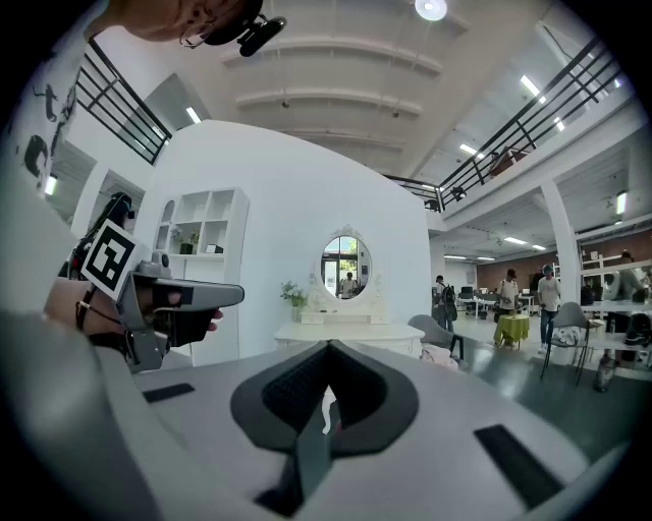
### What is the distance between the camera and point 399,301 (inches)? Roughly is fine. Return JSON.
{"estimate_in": 51}

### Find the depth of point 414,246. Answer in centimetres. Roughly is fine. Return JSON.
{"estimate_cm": 138}

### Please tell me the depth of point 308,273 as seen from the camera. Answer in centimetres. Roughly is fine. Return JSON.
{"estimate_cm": 128}

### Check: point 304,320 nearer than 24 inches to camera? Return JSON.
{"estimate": false}

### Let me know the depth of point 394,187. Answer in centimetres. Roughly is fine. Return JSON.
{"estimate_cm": 145}

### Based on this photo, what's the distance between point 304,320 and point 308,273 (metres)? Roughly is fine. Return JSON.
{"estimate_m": 0.38}

